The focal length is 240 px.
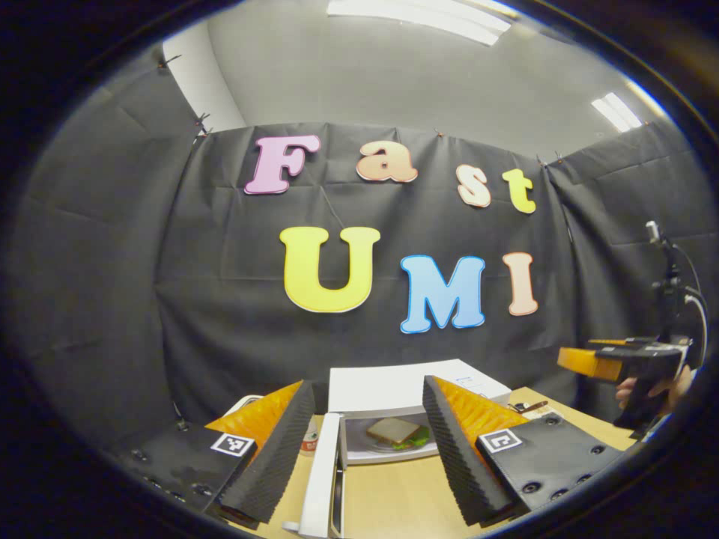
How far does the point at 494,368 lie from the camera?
0.81m

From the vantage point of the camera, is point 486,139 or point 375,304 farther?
point 486,139

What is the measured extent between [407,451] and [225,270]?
2.851 ft

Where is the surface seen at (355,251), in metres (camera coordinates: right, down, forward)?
(-0.015, -0.070, 0.836)

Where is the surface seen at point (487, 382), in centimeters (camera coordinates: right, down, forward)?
(32.5, 32.4, 48.1)

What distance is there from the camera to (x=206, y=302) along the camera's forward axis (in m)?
0.70

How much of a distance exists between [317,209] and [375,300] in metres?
0.44

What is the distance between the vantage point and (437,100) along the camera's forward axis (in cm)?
179.0

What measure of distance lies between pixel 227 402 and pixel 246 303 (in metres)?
0.45

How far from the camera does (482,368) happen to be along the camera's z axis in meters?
0.81

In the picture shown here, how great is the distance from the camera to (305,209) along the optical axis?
34.06 inches

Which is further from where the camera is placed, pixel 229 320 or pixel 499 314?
pixel 499 314

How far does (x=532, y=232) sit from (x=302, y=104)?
257.3 cm

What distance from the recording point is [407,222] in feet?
2.95

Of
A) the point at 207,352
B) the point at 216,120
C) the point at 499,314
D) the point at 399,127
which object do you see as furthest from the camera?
the point at 216,120

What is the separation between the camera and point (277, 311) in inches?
29.47

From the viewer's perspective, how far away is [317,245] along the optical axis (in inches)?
32.34
